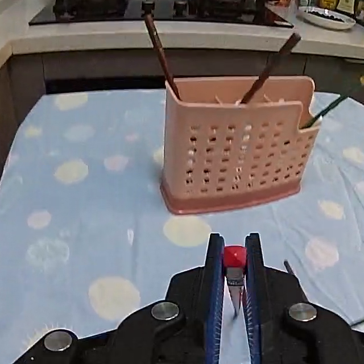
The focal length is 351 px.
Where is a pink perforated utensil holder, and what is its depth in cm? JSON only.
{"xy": [239, 153], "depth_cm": 38.7}
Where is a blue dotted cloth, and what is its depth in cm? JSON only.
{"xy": [74, 227], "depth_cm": 36.2}
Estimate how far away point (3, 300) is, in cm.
26.6
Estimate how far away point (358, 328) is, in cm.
30.9
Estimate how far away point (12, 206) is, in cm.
36.5
